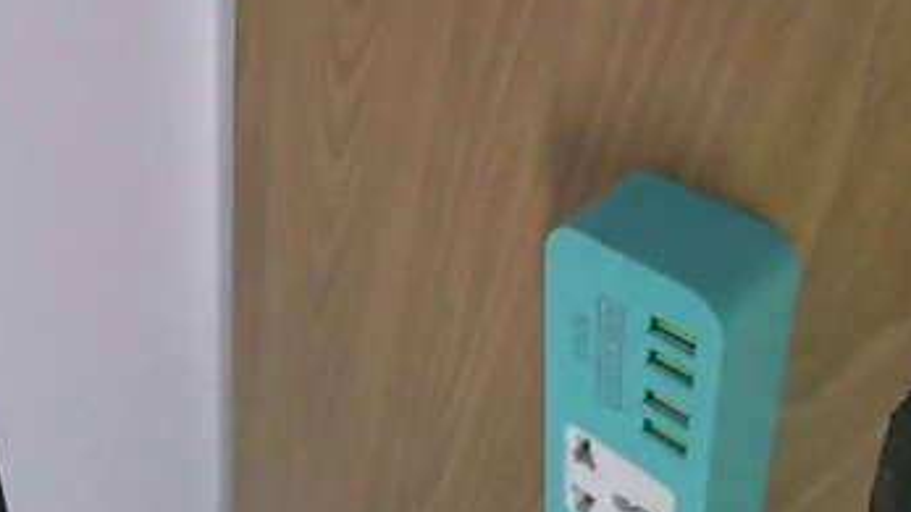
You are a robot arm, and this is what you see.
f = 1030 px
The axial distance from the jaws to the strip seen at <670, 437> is 10.7 cm.
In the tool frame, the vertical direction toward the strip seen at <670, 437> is down.
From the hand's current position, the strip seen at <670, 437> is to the right.
